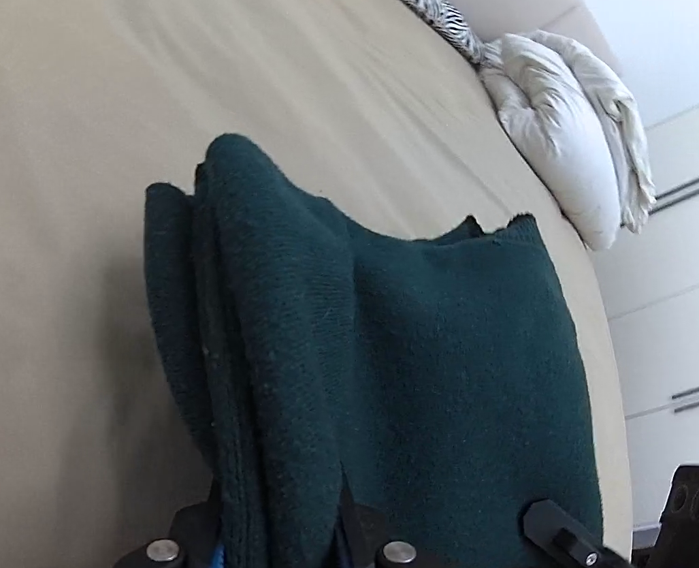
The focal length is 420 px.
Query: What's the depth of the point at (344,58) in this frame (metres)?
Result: 0.485 metres
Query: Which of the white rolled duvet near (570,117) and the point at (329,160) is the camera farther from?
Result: the white rolled duvet near (570,117)
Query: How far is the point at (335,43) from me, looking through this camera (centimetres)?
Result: 49.5 centimetres
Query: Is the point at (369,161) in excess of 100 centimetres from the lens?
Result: no
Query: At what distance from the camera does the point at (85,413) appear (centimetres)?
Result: 12.6 centimetres
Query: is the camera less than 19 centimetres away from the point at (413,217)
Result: no
